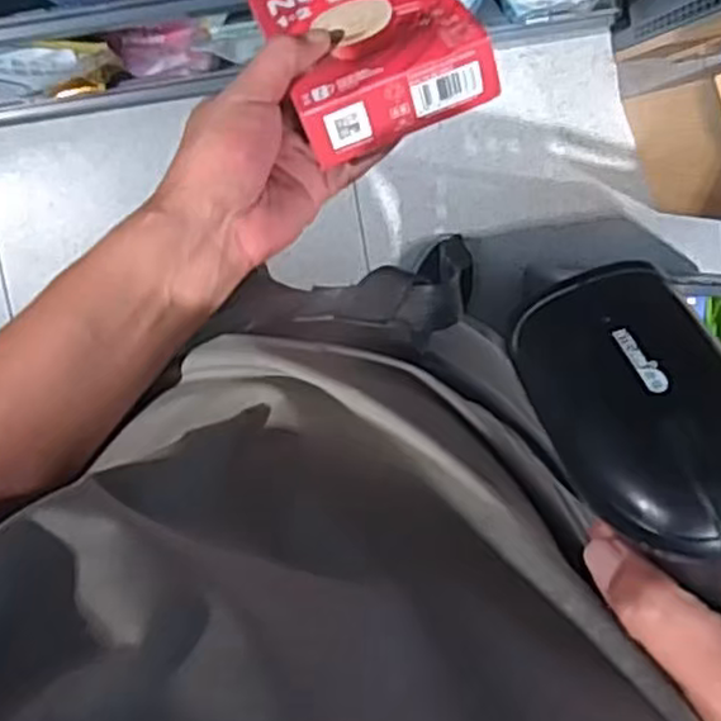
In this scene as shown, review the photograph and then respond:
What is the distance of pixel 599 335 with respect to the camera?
28.7 cm

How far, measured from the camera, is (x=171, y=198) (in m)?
0.384

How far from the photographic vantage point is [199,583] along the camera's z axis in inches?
10.27

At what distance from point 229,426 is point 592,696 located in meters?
0.167

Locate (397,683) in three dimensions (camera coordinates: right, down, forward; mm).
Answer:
(10, 91, 263)

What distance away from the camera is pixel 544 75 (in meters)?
1.343

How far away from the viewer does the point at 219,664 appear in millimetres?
236

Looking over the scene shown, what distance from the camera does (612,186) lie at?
1392 mm

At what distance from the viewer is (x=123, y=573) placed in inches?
10.29

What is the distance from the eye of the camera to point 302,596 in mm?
280

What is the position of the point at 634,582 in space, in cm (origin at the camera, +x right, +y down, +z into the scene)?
(8.8, 6.9, 28.7)

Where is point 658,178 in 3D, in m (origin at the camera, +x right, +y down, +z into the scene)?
(0.503, -0.317, 1.435)

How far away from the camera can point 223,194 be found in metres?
0.391

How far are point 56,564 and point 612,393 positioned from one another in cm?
18.0

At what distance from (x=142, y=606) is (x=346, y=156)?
0.244 meters
